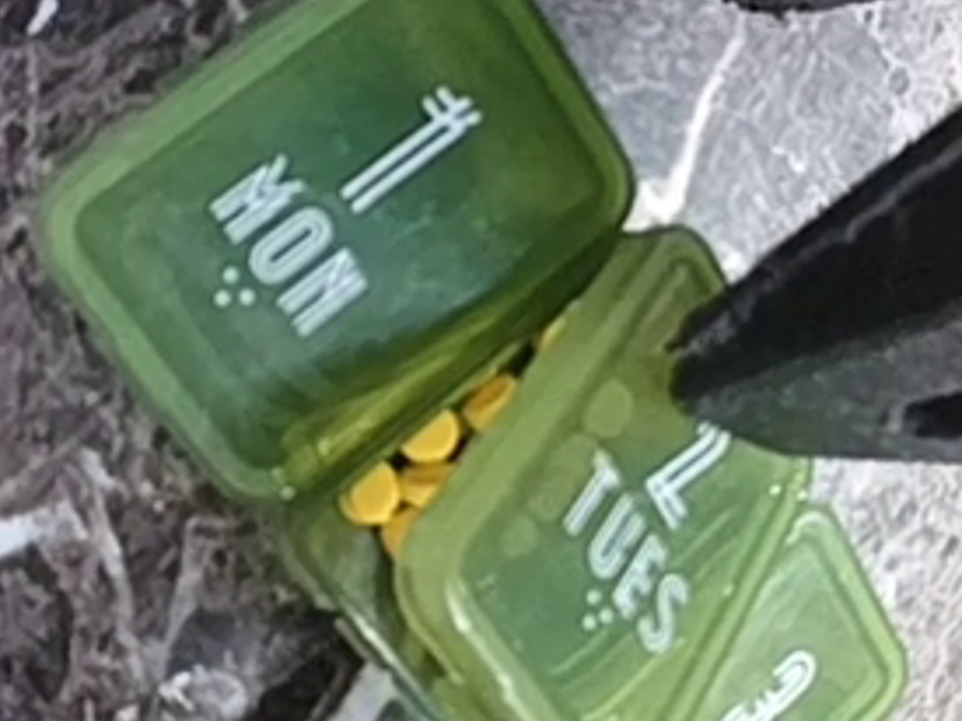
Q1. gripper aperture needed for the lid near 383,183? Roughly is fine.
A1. 4 cm

